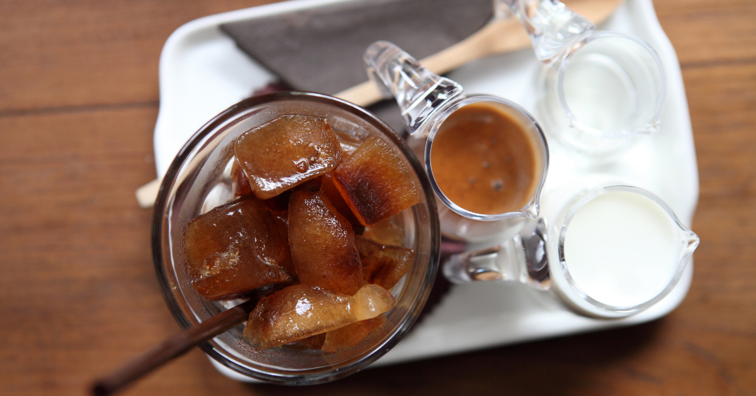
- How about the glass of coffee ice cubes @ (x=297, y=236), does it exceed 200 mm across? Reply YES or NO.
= NO
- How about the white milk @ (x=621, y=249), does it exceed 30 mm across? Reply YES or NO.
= YES
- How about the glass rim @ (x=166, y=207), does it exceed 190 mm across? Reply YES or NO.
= NO
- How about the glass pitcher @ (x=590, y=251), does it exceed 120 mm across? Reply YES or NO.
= NO
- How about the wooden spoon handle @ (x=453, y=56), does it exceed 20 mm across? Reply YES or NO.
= NO
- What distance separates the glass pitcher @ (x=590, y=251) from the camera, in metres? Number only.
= 0.214
